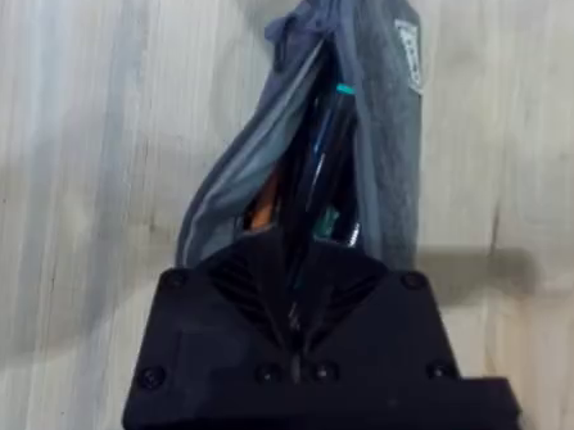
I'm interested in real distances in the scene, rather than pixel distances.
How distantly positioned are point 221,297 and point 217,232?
6.1 cm

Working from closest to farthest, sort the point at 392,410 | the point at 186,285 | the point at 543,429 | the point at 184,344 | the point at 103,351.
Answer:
the point at 392,410 → the point at 184,344 → the point at 186,285 → the point at 543,429 → the point at 103,351

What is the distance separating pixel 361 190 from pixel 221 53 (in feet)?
0.475

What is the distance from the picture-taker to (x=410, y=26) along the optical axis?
24.8 centimetres

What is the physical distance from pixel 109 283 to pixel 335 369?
216 mm

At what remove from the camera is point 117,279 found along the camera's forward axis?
0.305m

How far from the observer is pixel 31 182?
31.2cm

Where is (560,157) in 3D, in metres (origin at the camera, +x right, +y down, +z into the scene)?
(0.161, -0.034, 0.274)

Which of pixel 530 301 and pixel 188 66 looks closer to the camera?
pixel 530 301

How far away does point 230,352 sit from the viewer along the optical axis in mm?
136

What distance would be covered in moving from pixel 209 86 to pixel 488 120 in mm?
172

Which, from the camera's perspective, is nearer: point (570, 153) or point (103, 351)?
point (570, 153)

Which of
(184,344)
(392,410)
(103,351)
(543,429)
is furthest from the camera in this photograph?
(103,351)

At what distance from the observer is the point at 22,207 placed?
313 mm

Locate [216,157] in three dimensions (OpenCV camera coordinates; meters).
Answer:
(-0.045, -0.037, 0.298)

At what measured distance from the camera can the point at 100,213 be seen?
306 millimetres

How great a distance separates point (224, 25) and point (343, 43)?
0.418ft

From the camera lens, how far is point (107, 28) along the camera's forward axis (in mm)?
307

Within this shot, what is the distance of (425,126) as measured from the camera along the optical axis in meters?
0.283

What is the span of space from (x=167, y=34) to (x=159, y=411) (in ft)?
0.832

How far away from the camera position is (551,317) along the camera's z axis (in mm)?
273

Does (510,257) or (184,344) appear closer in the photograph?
(184,344)

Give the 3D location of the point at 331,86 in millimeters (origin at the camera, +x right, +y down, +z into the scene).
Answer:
(20, -57, 208)
